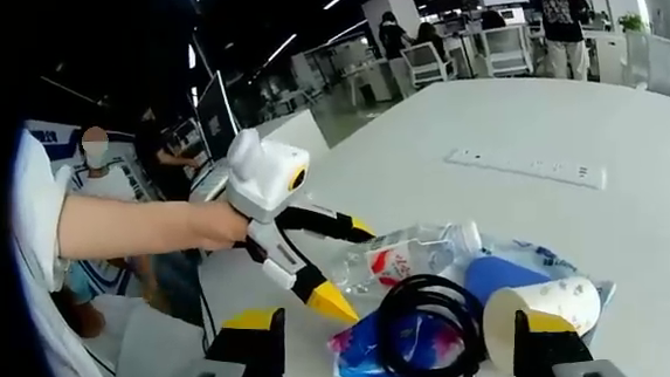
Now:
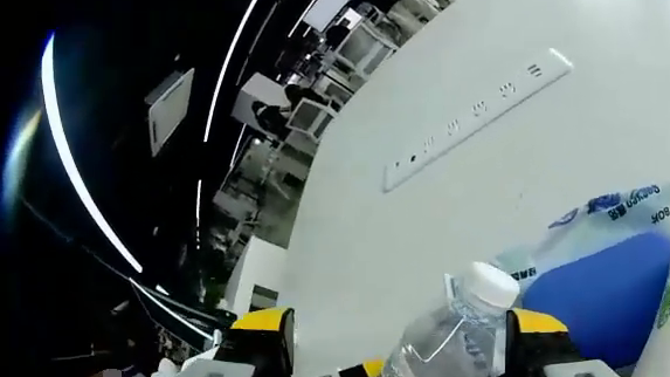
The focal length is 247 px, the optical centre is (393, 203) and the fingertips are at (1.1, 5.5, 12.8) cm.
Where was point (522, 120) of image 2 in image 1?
[548, 188]
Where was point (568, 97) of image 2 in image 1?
[582, 200]
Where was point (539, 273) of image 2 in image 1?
[492, 255]
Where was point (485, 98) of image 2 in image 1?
[544, 162]
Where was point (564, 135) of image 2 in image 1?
[559, 213]
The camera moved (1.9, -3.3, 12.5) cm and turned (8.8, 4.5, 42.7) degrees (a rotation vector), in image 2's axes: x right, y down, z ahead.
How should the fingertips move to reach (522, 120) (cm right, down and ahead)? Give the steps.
Same point in image 1: (548, 188)
Lens distortion: too large to triangulate
Depth by eye: about 21.1 cm
Right of the camera: about 12.7 cm
Down from the camera: about -8.3 cm
Offset = (right, down, depth) - fingertips = (12.7, -8.3, 21.1) - (1.1, 5.5, 12.8) = (11.6, -13.8, 8.3) cm
Between the fingers? no
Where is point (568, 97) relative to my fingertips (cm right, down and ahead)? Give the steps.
Same point in image 1: (582, 200)
Lens distortion: too large to triangulate
Depth by eye: about 17.3 cm
Right of the camera: about 16.4 cm
Down from the camera: about -10.0 cm
Offset = (right, down, depth) - fingertips = (16.4, -10.0, 17.3) - (1.1, 5.5, 12.8) = (15.3, -15.5, 4.5) cm
Between the fingers? no
